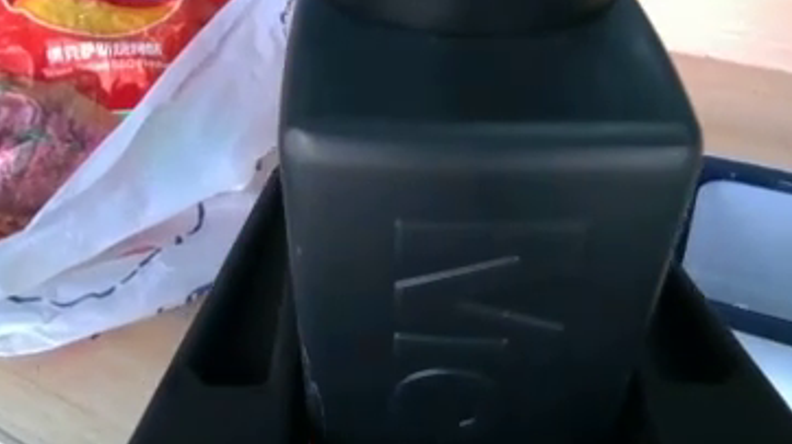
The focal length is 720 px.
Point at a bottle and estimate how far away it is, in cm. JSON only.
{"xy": [493, 132], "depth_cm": 6.1}
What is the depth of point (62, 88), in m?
0.302
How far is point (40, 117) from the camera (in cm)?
29.5
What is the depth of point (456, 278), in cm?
6.8
